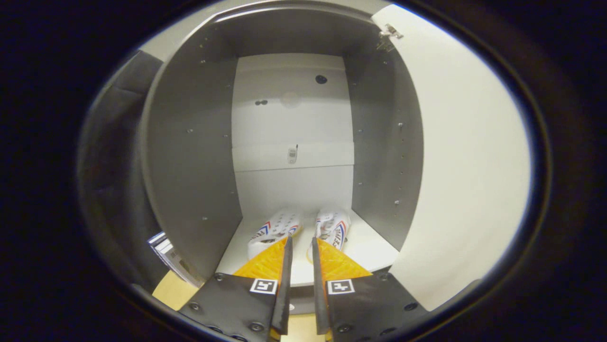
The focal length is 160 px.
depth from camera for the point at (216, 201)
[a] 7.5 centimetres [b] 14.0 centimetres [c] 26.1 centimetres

[c] 26.1 centimetres

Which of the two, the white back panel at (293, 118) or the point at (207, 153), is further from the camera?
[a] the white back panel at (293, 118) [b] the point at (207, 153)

[a] the white back panel at (293, 118)

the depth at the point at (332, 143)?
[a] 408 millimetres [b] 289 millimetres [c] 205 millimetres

[a] 408 millimetres

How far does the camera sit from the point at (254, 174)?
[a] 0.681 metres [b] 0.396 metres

[b] 0.396 metres

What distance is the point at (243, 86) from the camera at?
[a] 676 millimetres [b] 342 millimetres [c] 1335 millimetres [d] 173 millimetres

[b] 342 millimetres

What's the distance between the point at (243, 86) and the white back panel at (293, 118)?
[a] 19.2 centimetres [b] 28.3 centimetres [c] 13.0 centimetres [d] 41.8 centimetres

[a] 19.2 centimetres

